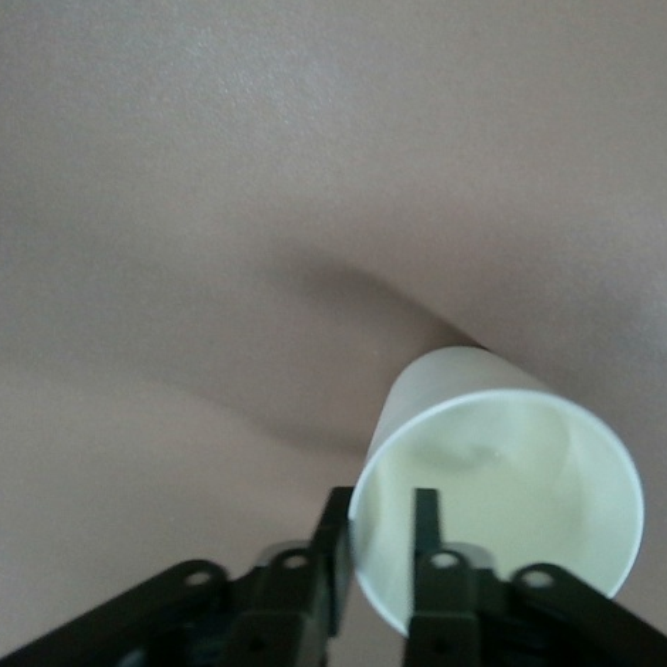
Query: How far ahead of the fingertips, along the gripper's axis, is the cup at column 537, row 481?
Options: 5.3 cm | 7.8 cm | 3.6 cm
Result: 3.6 cm
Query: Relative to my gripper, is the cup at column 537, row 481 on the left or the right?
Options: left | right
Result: right
